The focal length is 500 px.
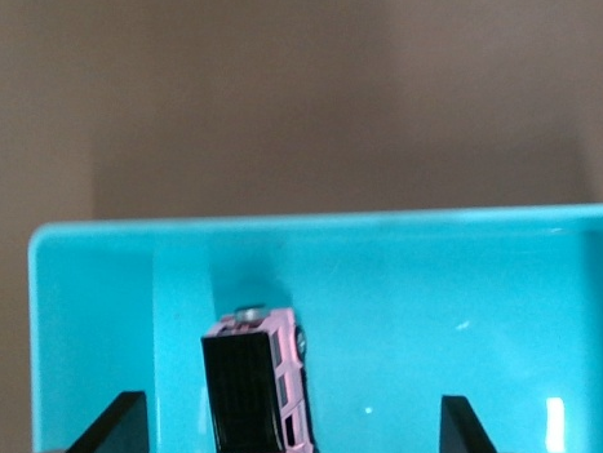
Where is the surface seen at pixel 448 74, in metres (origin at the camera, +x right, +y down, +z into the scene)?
(0.078, -0.080, 0.259)

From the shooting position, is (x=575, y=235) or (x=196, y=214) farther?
(x=196, y=214)

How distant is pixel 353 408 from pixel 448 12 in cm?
22.0

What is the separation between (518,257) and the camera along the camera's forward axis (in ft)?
0.827

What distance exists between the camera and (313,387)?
280 mm

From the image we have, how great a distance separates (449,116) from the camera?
0.851 feet

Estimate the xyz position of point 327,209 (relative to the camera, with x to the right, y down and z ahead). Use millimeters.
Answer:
(15, -9, 279)

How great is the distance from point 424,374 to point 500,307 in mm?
54

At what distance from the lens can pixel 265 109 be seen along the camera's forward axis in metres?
0.285

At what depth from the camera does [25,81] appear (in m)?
0.324

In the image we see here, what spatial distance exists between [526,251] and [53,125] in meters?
0.289

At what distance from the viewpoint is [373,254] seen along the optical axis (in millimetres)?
271

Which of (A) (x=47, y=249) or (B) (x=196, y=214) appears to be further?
(B) (x=196, y=214)

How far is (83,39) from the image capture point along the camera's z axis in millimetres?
313

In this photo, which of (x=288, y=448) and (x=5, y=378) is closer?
(x=288, y=448)

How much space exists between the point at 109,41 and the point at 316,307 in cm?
20.4

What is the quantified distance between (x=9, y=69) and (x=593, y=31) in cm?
34.3

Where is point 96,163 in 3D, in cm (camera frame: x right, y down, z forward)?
(-12.6, -3.9, 31.3)

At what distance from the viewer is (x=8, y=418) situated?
0.333m

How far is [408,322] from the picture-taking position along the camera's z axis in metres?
0.268

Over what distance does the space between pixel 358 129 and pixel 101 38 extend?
6.67 inches
